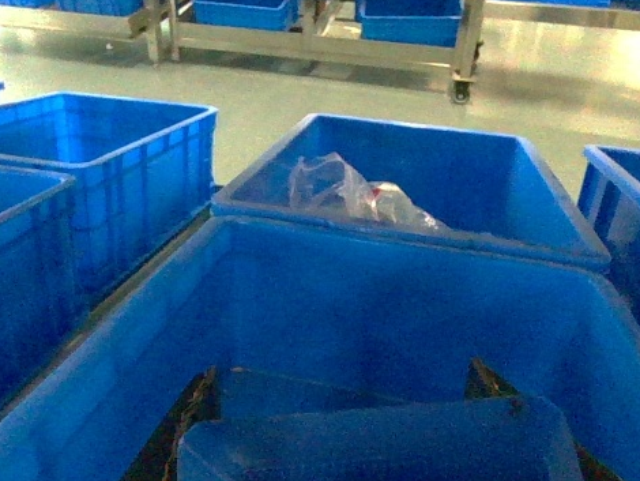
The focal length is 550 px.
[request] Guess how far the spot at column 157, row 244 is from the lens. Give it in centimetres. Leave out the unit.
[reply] 77.6
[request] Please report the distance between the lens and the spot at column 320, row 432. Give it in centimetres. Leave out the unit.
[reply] 6.3
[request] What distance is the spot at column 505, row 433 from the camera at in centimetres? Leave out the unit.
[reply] 6.5
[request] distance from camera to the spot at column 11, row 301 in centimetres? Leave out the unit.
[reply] 46.6
